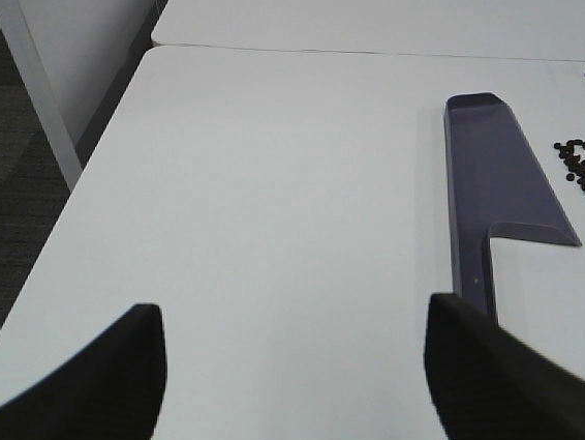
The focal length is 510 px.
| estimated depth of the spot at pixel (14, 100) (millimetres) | 1585 |
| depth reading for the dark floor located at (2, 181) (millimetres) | 1365 |
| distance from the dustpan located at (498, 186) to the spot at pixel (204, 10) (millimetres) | 466 |
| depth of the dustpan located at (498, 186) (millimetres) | 491 |
